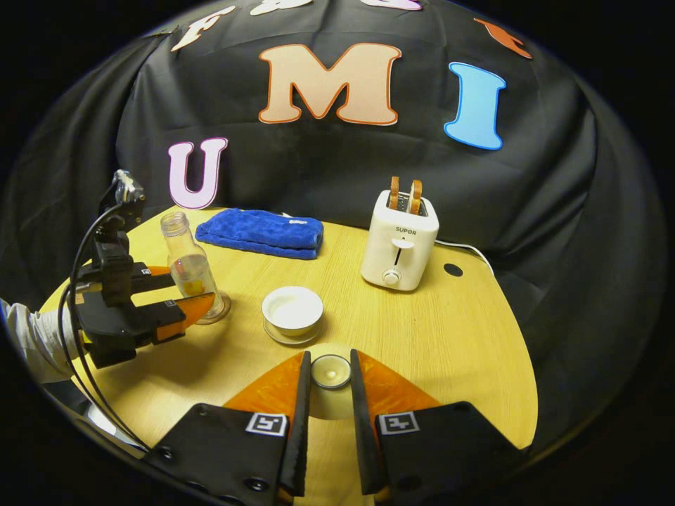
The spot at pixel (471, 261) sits 56.3 cm from the camera.
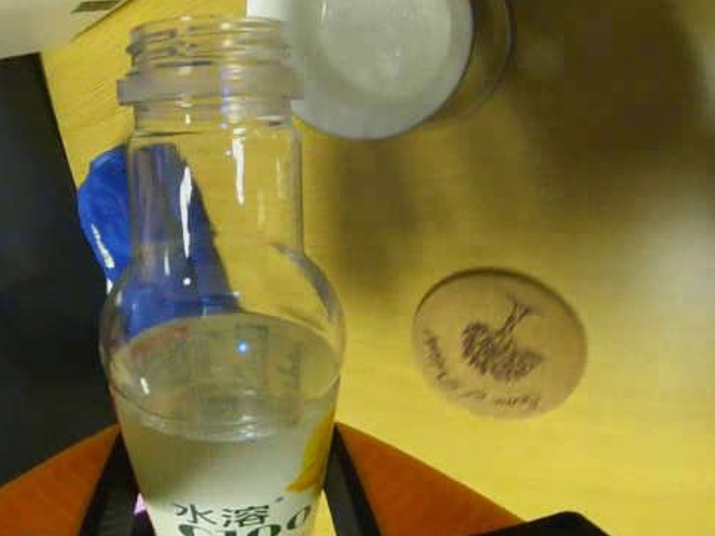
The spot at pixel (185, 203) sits 8.5 cm from the camera.
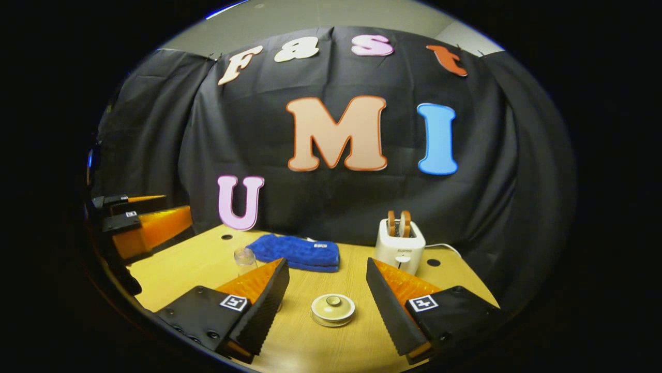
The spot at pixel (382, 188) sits 58.0 cm from the camera.
